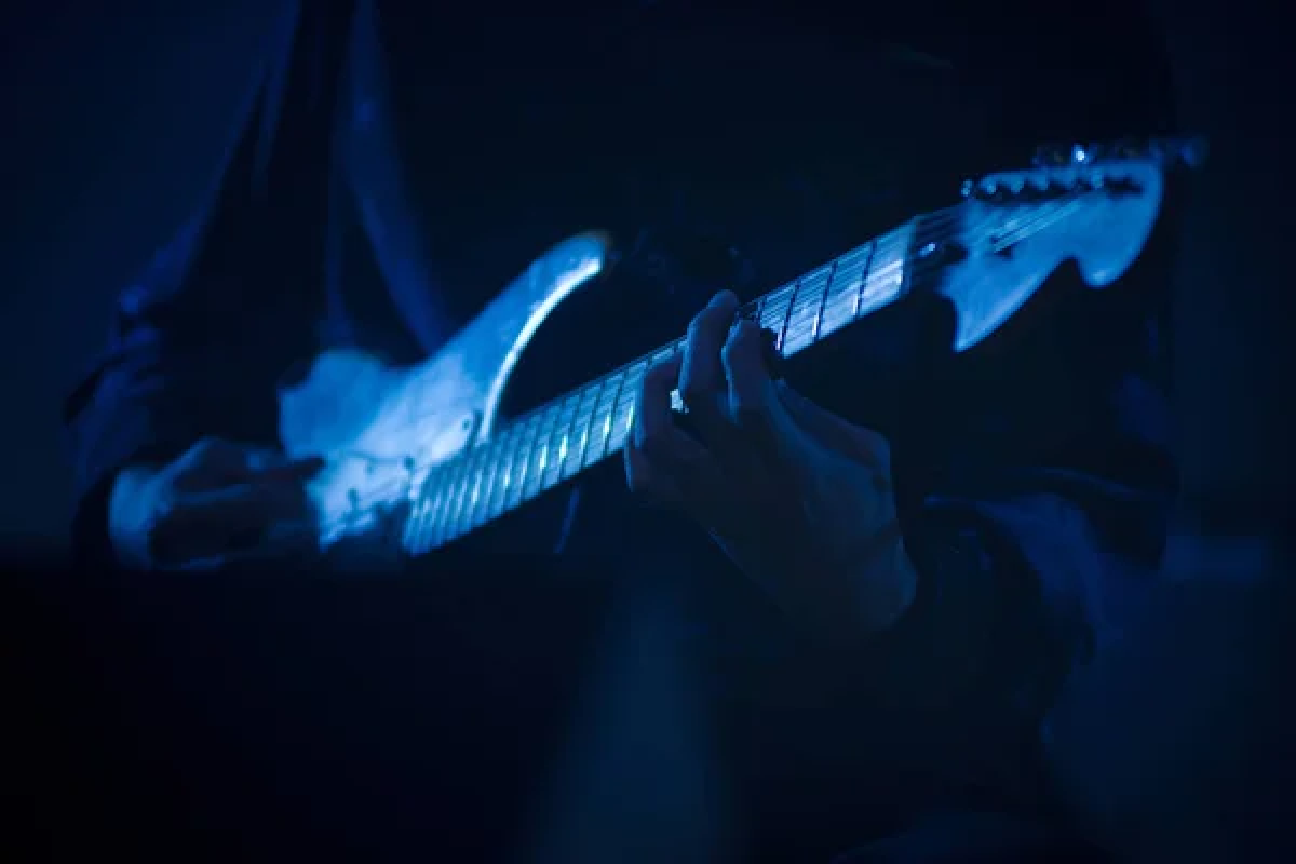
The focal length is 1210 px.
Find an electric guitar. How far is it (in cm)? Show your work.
Position in the image: (493, 463)
Edges: (312, 489), (1199, 158)
Apparent size = sqrt((1199 - 312)^2 + (489 - 158)^2) = 947 px
True size: about 72.0 cm
Depth = focal length * true size / apparent size = 1210 * 72.0 / 947 = 92.0 cm
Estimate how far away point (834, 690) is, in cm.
77.8
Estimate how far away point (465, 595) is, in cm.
73.2
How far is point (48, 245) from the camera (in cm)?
132.3
